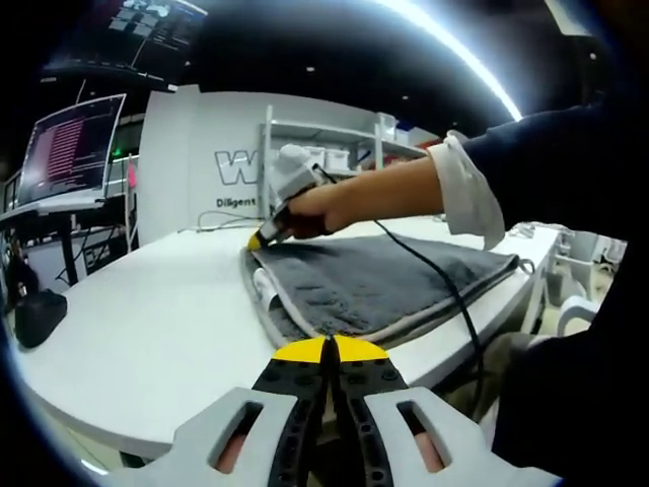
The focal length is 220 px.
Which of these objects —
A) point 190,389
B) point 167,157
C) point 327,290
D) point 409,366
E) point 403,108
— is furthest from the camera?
point 403,108

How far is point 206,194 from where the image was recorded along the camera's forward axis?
239.4 cm

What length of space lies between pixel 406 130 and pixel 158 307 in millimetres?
4547

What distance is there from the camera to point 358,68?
2099 millimetres

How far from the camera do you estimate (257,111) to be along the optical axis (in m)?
2.511

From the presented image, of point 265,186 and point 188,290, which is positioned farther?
point 265,186

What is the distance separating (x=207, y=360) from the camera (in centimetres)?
10.2

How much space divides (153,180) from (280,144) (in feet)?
5.741

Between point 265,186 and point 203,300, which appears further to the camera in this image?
point 265,186

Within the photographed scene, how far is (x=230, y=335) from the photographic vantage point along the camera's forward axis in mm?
133

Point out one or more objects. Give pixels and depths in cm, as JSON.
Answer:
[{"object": "worktop", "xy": [152, 315], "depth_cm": 13.9}, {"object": "grey towel", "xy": [380, 284], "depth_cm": 20.2}]

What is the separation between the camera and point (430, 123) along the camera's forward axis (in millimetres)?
3528

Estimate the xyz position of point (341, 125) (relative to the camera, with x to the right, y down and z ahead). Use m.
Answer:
(0.210, -1.914, 3.126)

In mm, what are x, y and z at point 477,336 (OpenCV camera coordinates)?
(111, 69, 121)

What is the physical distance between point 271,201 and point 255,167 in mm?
568

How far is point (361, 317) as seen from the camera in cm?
14.3

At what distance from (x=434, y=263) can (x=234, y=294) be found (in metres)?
0.241

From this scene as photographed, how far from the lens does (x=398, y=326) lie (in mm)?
132
